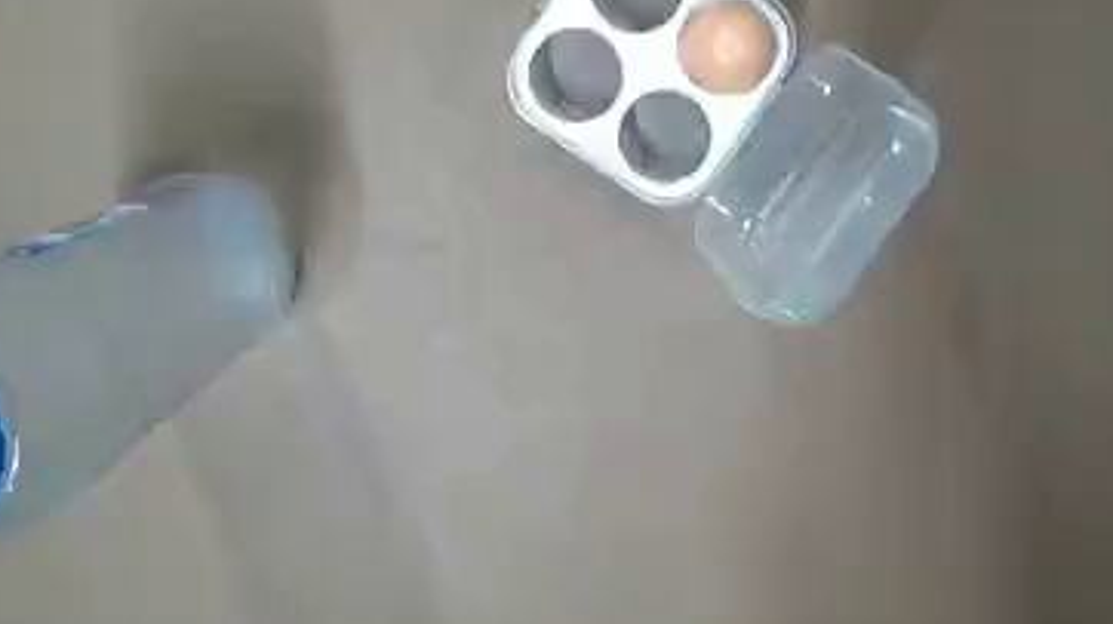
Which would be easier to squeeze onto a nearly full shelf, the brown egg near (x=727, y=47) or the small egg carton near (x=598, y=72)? The brown egg.
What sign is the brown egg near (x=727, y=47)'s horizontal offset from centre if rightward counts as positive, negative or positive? Positive.
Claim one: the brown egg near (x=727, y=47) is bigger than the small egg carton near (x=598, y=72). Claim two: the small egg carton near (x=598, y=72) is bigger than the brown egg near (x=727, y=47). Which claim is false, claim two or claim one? Claim one.
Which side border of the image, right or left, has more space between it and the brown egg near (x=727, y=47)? Left.
